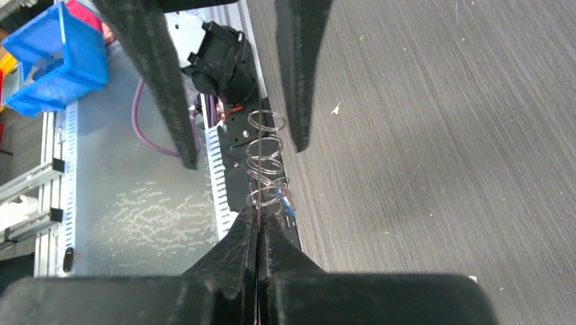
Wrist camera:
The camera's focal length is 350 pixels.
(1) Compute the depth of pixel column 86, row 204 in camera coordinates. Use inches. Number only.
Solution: 26.7
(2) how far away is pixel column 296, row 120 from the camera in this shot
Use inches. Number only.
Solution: 5.8
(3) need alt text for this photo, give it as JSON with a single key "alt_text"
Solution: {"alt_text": "View from a gripper with two dark fingers around a thin coiled wire, above a speckled grey surface with a blue plastic bin at the upper left."}
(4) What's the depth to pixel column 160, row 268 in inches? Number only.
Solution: 22.0
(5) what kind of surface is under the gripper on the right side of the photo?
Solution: A worn grey surface with small specks
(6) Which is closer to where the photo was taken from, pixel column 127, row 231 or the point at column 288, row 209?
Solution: point at column 288, row 209
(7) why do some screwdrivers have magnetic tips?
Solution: The magnet holds a steel screw on the tip so it's easier to start in tight spots without dropping it.
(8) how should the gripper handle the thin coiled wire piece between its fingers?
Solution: Close slowly with light force so the thin wire coils don't get bent or crushed.
